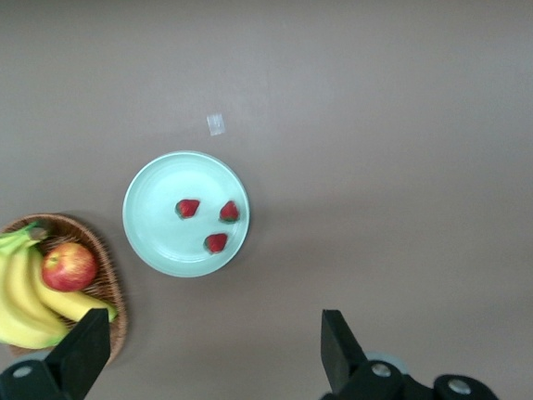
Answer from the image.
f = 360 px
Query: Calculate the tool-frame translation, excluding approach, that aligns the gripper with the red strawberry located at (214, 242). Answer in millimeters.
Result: left 29 millimeters, then down 69 millimeters
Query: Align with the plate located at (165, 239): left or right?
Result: left
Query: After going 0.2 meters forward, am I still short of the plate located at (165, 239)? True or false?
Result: true
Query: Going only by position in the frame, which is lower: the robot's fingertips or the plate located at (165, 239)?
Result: the robot's fingertips
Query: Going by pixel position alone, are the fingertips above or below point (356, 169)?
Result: below
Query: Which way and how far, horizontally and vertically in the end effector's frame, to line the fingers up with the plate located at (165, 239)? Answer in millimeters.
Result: left 110 millimeters, then down 69 millimeters
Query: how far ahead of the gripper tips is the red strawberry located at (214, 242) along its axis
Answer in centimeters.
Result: around 39.5 centimeters
